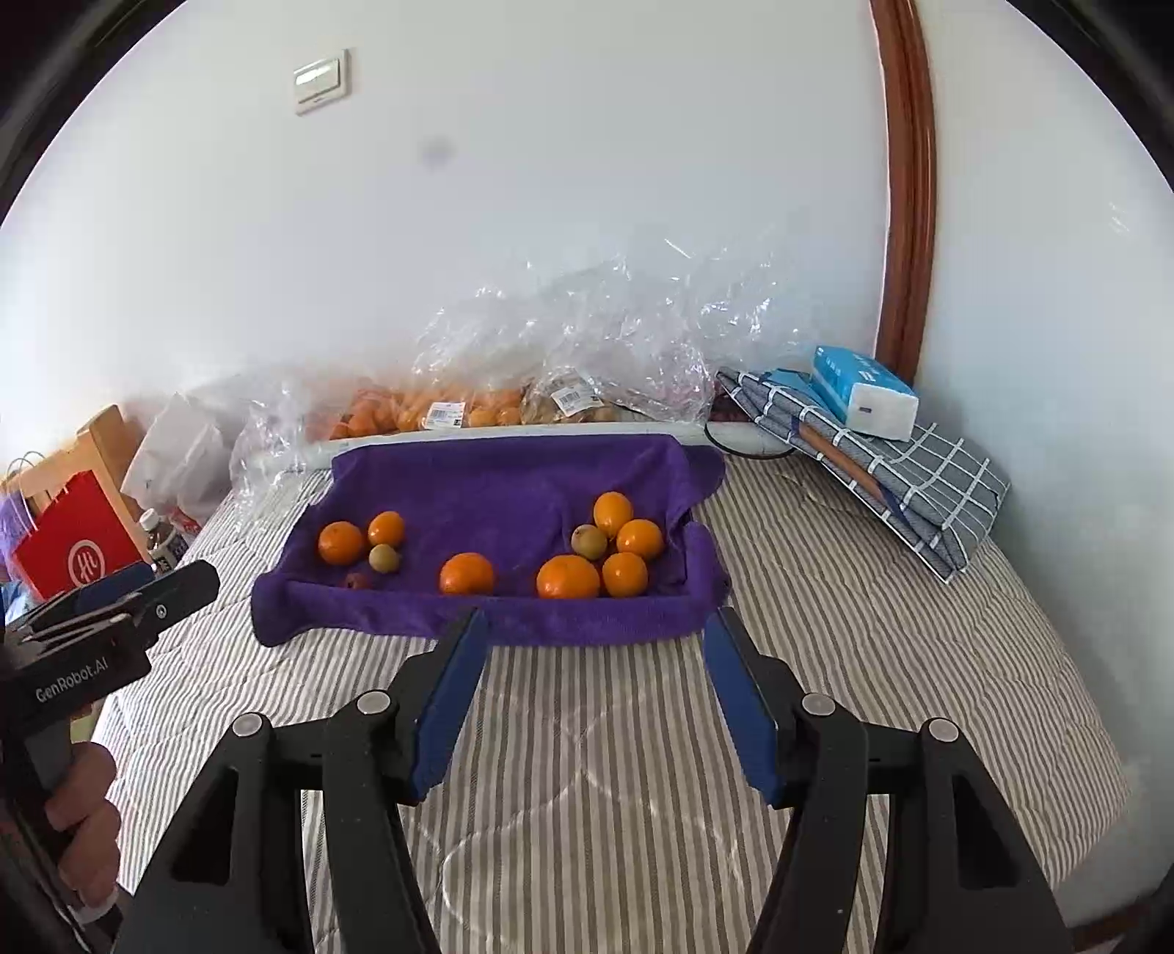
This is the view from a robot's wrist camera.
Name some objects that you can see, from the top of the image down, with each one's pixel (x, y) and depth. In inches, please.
- blue tissue pack: [864, 395], 15.9 in
- orange fruit: [480, 417], 19.6 in
- orange fruit: [362, 423], 20.4 in
- grey checkered cloth: [943, 495], 13.6 in
- purple towel: [517, 503], 16.0 in
- orange fruit: [613, 509], 14.0 in
- orange fruit: [387, 528], 14.0 in
- orange fruit: [643, 538], 12.9 in
- brown round fruit: [587, 541], 13.1 in
- orange fruit: [341, 543], 13.4 in
- brown round fruit: [383, 558], 13.2 in
- orange fruit: [464, 573], 12.0 in
- orange fruit: [624, 574], 11.8 in
- orange fruit: [562, 576], 11.5 in

